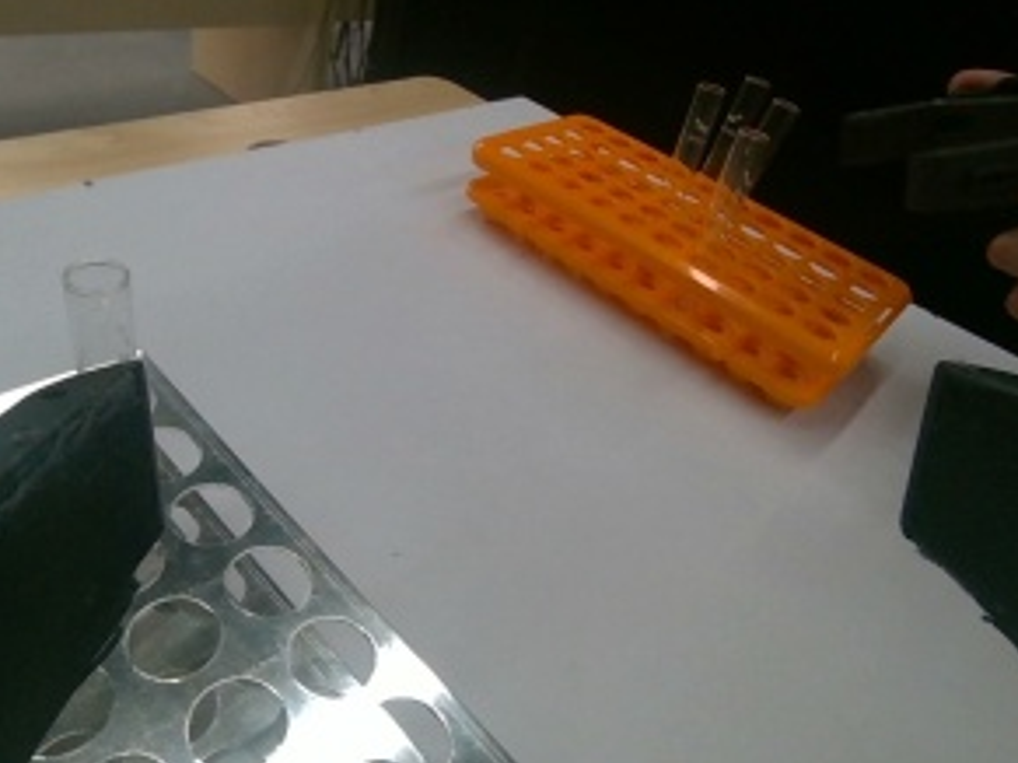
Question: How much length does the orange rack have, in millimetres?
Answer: About 239 millimeters

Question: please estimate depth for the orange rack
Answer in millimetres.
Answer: About 384 millimeters

